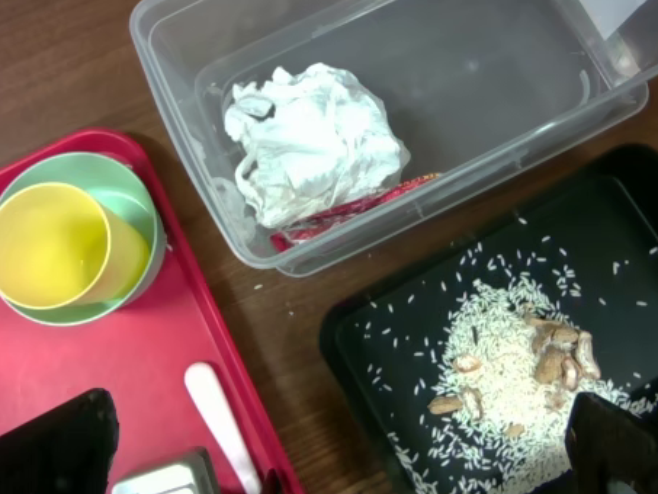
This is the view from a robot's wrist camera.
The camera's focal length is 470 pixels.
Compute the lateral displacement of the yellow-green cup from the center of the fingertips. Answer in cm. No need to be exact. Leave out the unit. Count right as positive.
-19
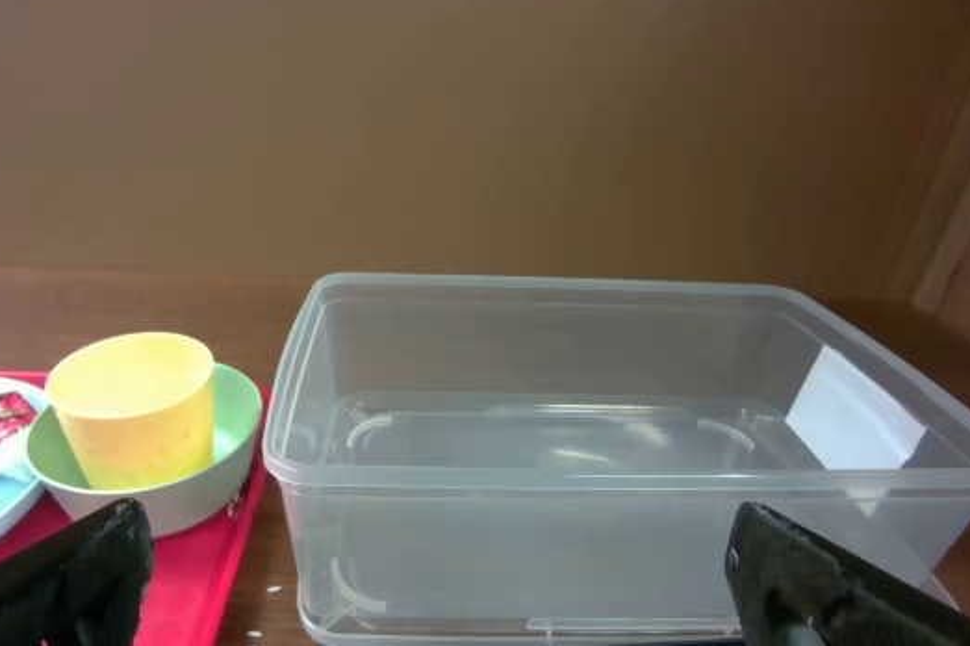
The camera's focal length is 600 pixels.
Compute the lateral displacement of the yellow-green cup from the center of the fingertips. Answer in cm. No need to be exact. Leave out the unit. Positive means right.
-17
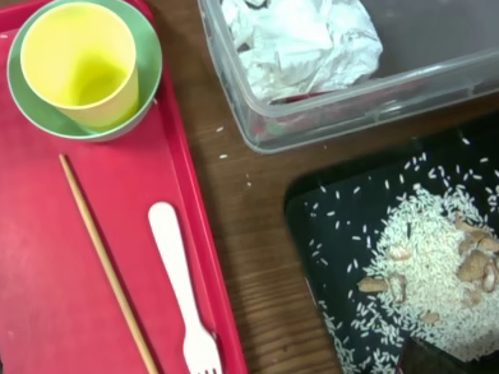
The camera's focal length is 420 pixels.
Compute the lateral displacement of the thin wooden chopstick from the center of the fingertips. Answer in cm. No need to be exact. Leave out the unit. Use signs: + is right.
-11
